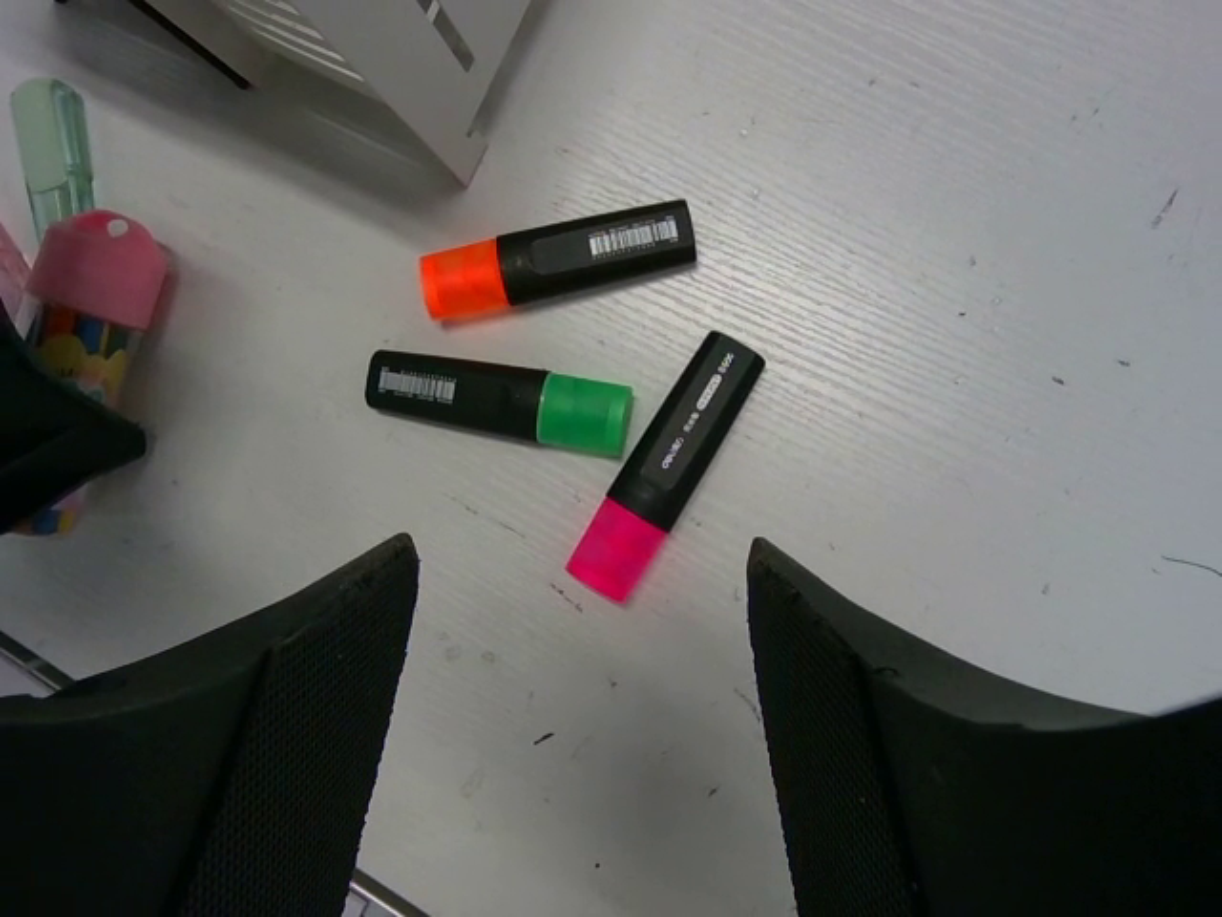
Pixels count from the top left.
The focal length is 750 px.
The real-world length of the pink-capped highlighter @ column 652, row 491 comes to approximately 10 centimetres.
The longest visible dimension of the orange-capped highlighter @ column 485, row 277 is 10 centimetres.
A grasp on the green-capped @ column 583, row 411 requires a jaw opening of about 3 centimetres.
